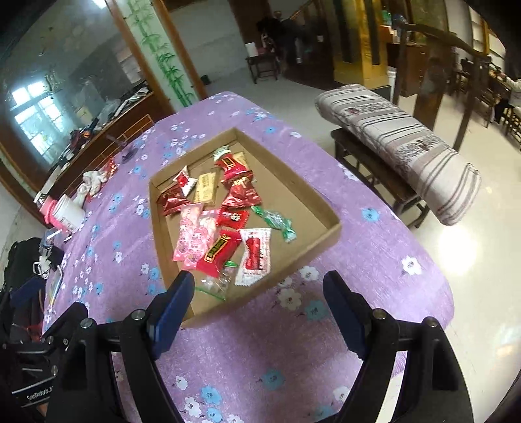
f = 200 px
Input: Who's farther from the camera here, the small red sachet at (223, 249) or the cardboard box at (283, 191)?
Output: cardboard box
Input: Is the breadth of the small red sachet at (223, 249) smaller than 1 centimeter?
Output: no
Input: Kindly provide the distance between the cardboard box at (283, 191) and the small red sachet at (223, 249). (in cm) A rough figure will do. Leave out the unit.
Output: 12
